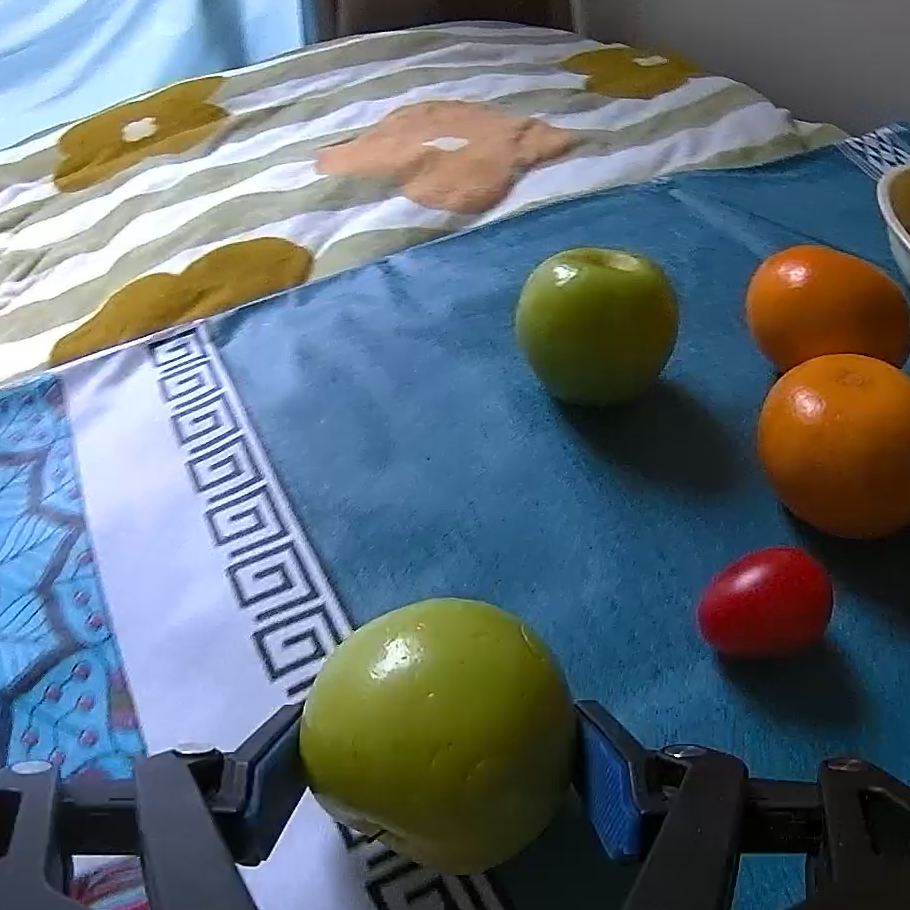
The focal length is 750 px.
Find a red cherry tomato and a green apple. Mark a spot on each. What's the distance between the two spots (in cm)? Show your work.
Red cherry tomato: at (767, 605), depth ≈ 16.9 cm
Green apple: at (440, 717), depth ≈ 11.7 cm
Difference in the image plane ≈ 8.0 cm
Depth difference = 16.9 − 11.7 = 5.2 cm
Total distance = √(difference in the image plane² + depth difference²) = √(8.0² + 5.2²) = 9.5 cm
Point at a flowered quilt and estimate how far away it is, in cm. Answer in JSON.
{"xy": [195, 198], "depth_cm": 72.7}
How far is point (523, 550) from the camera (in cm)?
21.0
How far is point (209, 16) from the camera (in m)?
1.13
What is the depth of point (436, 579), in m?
0.21
